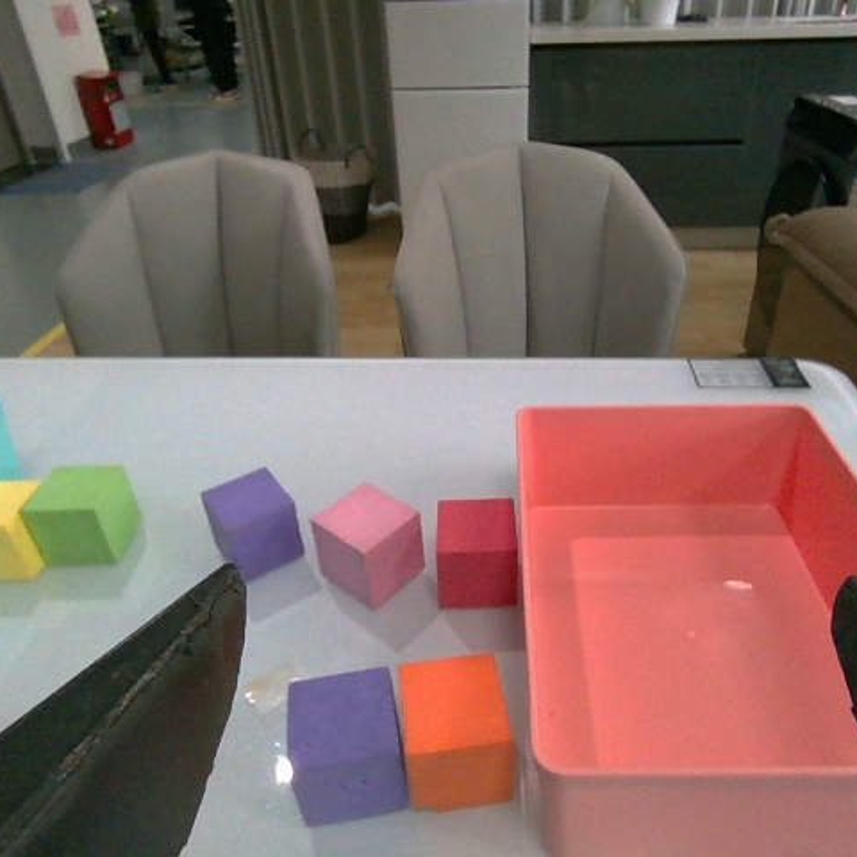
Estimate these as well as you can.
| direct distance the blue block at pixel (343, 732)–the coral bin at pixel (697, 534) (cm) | 35 |
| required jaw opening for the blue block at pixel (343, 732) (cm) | 6 |
